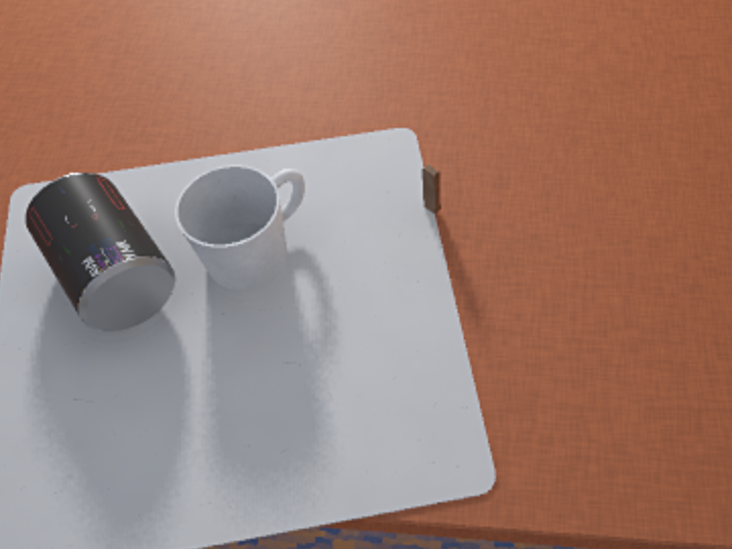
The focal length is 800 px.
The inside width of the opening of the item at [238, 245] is 7.4 cm.
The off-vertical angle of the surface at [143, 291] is 0 degrees.
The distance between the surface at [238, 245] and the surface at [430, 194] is 16.5 cm.
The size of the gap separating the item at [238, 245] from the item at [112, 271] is 2.0 cm.
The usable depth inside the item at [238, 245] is 6.6 cm.
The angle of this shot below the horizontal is 56 degrees.
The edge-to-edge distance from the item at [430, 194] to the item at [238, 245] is 9.5 cm.
